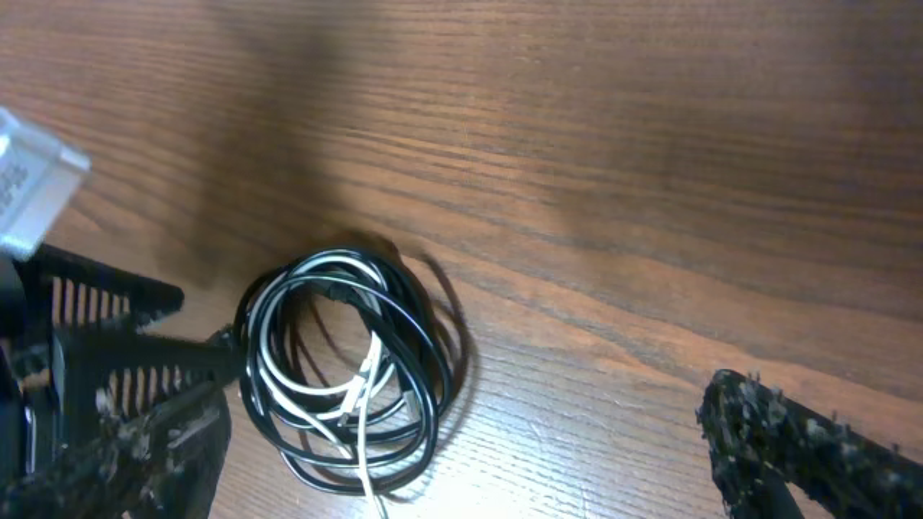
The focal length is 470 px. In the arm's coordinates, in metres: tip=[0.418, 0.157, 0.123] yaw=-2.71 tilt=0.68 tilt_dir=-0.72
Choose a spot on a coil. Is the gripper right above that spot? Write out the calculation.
Coil: at (354, 366)
Spot straight below the gripper: (546, 381)
Error right in the image ≈ -0.102 m
Error up in the image ≈ 0.004 m
Image right, in the arm's axes = (cos(yaw), sin(yaw)) = (cos(-2.71), sin(-2.71)) = (-0.908, -0.418)
Image up, in the arm's axes = (-sin(yaw), cos(yaw)) = (0.418, -0.908)
Move = error right * image right + error up * image up = -0.102 * (-0.908, -0.418) + 0.004 * (0.418, -0.908) = (0.094, 0.039) m
Goal = tip + move = (0.418, 0.157) + (0.094, 0.039) = (0.512, 0.196) m
Length of the move = sqrt(0.094^2 + 0.039^2) = 0.102 m
Lined up (within 0.02 m)? 0.102 >= 0.02, so no
